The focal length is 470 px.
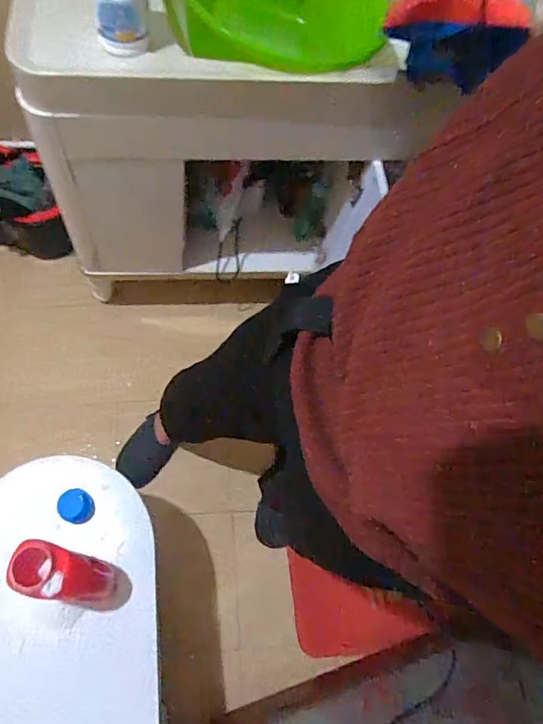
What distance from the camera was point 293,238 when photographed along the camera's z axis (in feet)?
3.980

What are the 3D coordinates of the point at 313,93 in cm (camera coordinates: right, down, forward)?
(6.1, -41.6, 70.5)

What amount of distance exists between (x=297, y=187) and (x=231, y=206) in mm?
163

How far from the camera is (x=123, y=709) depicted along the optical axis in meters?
0.743

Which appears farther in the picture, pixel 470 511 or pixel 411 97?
pixel 411 97

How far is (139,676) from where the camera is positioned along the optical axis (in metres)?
0.760

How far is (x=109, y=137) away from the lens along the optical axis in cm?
72.8

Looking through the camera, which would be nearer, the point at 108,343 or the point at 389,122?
the point at 389,122

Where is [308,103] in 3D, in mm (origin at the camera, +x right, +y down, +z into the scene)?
(55, -411, 724)

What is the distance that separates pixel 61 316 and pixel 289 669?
1095 mm

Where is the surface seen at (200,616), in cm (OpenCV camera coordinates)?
(-18.2, 60.7, 118.0)

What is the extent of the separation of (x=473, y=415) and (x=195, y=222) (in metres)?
0.898

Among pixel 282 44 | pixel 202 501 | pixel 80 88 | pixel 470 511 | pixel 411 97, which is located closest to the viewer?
pixel 470 511

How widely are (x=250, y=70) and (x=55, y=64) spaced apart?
0.283 meters

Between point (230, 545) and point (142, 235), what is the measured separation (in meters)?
0.822

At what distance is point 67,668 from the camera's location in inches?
29.02

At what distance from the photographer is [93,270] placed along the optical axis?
1124 millimetres

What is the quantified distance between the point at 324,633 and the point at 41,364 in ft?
3.318

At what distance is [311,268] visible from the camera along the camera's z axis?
1.260 metres

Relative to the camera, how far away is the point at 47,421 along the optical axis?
1.268 metres

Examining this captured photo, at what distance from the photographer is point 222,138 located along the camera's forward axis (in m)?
0.776

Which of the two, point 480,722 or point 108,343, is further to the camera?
point 108,343

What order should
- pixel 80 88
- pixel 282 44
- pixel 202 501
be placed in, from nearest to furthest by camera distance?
pixel 80 88 → pixel 282 44 → pixel 202 501
